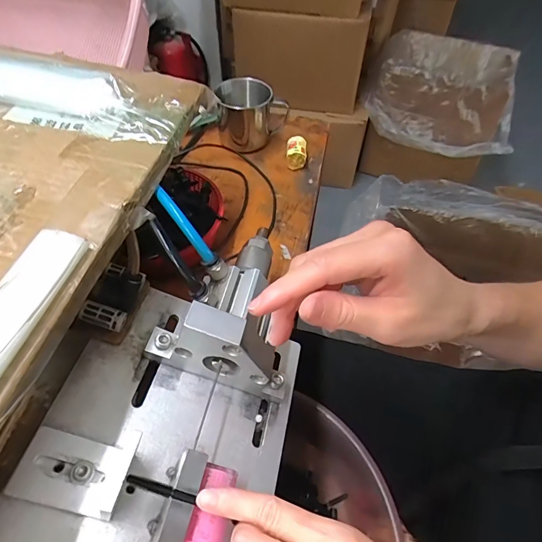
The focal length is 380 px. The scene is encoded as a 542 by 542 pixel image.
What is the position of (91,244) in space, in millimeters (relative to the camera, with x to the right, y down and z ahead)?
(-102, -15, 219)

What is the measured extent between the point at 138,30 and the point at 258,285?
15.31 inches

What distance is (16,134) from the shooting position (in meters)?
0.278

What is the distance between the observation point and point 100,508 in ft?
0.725

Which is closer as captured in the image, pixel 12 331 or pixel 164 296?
pixel 12 331

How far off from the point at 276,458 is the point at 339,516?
0.288 m

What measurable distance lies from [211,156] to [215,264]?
0.285 m

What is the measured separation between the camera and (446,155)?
4.472 ft

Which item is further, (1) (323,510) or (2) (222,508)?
(1) (323,510)

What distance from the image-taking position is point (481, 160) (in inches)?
53.00

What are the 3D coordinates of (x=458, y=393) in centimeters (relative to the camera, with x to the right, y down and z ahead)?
(21.4, 14.0, 43.8)

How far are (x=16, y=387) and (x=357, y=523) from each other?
448 mm

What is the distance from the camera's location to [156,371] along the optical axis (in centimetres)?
28.1

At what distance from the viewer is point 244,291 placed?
0.274 m

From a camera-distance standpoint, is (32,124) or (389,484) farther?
(389,484)

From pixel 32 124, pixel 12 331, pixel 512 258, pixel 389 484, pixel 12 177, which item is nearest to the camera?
pixel 12 331

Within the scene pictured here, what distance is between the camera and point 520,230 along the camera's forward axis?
32.92 inches

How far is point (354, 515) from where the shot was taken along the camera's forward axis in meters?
0.471

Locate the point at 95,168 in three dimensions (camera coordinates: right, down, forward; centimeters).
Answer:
(-12.0, -7.0, 26.3)

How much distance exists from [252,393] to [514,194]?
1646 millimetres

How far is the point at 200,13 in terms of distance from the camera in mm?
1505

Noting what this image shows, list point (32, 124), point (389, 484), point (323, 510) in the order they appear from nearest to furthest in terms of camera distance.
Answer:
1. point (32, 124)
2. point (389, 484)
3. point (323, 510)

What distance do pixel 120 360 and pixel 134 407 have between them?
35 millimetres
